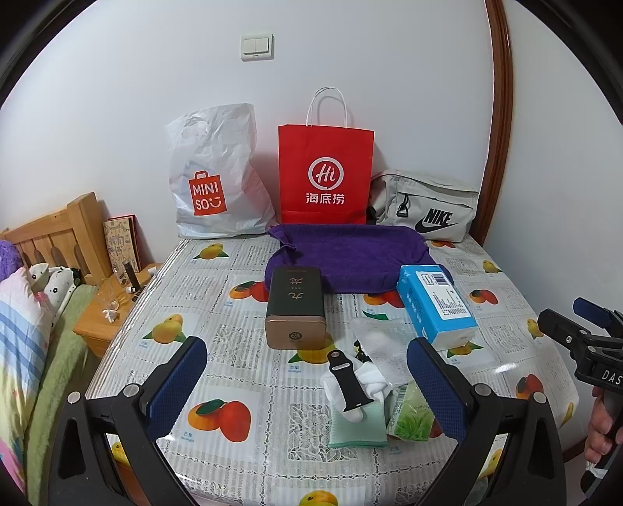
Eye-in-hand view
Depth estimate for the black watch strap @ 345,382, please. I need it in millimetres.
approximately 243 mm
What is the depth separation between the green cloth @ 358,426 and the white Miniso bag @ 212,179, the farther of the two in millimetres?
approximately 239 mm
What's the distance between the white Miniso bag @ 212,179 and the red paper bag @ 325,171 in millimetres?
approximately 264 mm
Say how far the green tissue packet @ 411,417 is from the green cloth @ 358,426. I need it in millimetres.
approximately 60 mm
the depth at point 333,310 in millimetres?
approximately 401 mm
